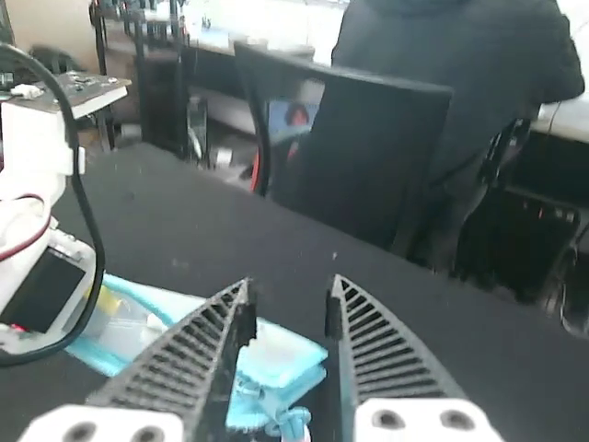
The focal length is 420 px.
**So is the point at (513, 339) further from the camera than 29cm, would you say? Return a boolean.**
true

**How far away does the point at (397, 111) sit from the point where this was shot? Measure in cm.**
66.3cm

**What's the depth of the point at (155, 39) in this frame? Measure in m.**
1.894m

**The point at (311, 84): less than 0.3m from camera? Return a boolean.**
false

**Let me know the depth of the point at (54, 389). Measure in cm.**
31.5cm

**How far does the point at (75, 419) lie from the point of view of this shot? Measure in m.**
0.073m

